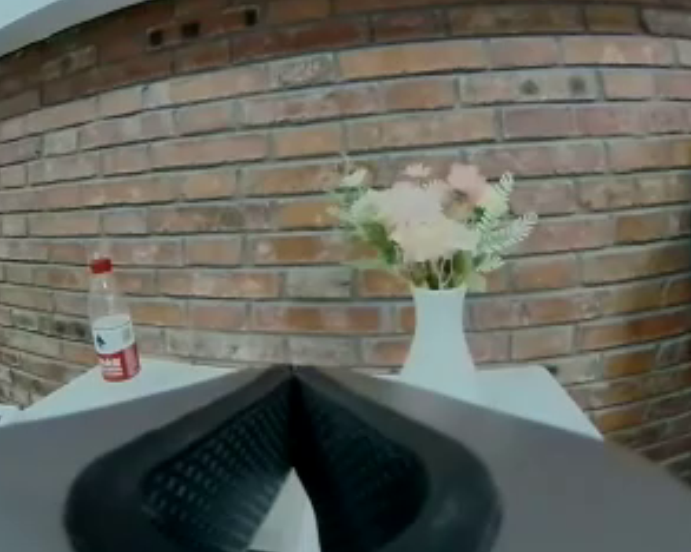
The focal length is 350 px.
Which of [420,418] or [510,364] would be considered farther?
[510,364]

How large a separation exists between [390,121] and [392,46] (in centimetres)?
11.9

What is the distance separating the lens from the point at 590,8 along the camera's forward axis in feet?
1.355

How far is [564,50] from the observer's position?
1.441 ft

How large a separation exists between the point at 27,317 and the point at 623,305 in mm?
1206

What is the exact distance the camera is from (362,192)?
0.369 m

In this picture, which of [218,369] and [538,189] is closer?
[538,189]

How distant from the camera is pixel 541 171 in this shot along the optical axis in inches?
19.47

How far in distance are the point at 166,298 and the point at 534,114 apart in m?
0.687

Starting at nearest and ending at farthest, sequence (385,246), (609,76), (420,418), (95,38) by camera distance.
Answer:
(420,418)
(385,246)
(609,76)
(95,38)

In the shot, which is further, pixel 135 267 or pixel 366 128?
pixel 135 267

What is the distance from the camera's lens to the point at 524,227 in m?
0.379

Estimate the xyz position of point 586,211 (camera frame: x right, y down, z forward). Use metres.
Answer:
(0.374, -0.082, 0.504)

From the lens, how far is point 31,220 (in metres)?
0.609

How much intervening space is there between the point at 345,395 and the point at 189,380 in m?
0.567

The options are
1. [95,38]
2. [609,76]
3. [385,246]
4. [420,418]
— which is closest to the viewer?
[420,418]

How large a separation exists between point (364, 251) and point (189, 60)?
440mm

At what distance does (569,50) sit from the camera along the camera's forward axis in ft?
1.438

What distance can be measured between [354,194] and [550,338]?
419 mm

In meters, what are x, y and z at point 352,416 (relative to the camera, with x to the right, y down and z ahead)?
(0.002, 0.034, 0.088)

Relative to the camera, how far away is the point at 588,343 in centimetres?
55.8

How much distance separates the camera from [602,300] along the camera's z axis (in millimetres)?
538

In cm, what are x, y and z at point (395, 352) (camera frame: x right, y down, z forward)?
(7.9, 12.4, 59.0)
